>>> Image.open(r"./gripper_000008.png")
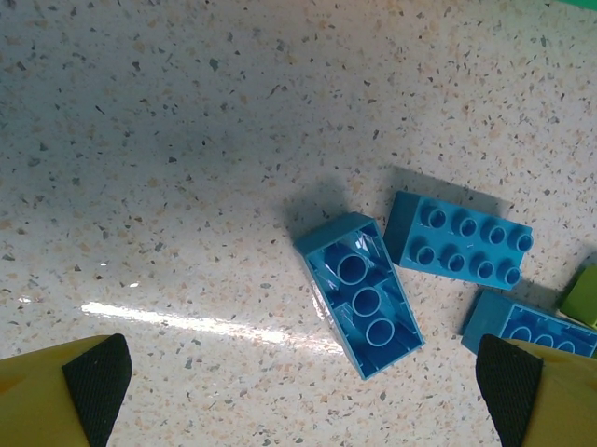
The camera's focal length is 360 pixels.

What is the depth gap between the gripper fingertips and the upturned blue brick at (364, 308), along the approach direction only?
0.052 metres.
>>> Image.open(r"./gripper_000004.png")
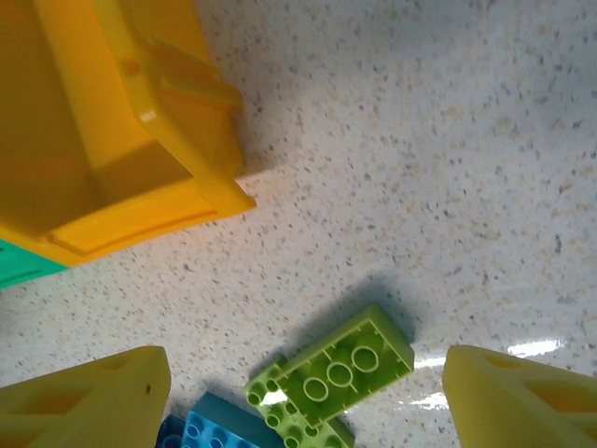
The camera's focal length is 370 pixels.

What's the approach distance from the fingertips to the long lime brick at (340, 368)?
0.064 metres.
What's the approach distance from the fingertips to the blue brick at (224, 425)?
0.071 metres.
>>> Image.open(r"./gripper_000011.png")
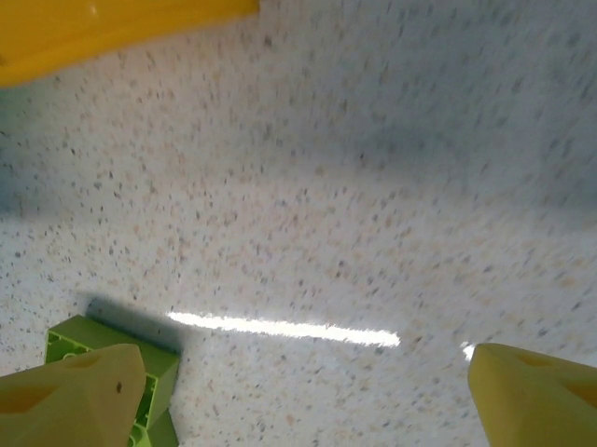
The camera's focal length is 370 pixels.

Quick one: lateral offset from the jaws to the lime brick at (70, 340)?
Left 0.114 metres.
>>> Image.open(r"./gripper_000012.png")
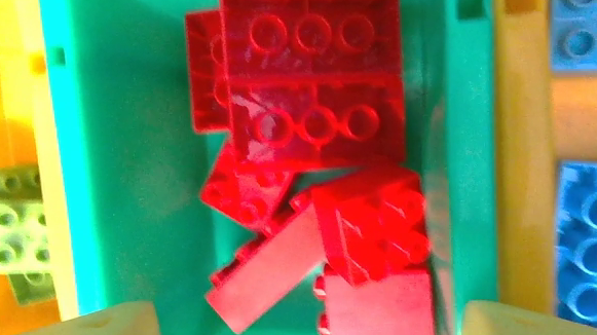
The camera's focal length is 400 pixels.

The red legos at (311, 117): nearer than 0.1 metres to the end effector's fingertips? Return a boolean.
True
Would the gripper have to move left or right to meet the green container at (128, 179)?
Left.
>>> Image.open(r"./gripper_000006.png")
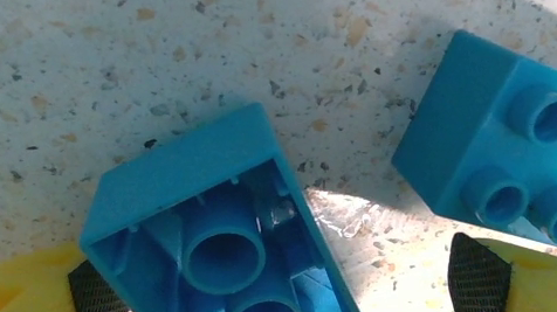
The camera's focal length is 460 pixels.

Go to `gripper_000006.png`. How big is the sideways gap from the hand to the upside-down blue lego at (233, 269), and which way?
Left 0.010 metres.
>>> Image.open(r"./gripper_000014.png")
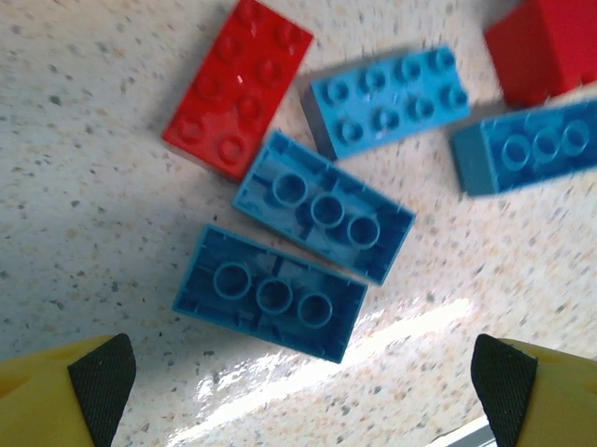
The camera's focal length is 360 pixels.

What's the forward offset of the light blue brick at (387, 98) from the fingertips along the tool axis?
0.084 metres.
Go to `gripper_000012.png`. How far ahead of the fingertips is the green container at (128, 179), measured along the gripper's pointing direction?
0.049 metres.
